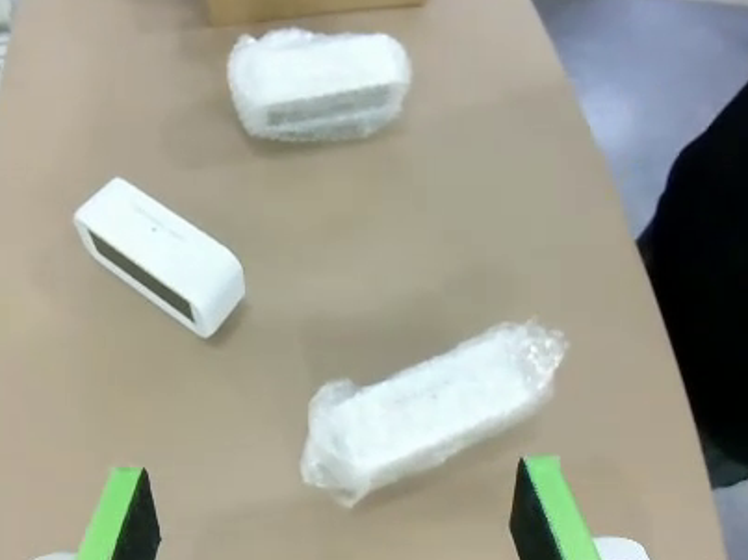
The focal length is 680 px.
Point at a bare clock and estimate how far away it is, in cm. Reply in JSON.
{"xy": [158, 253], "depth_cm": 47.8}
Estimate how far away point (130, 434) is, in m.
0.490
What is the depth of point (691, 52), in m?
2.016
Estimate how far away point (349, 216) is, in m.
0.579
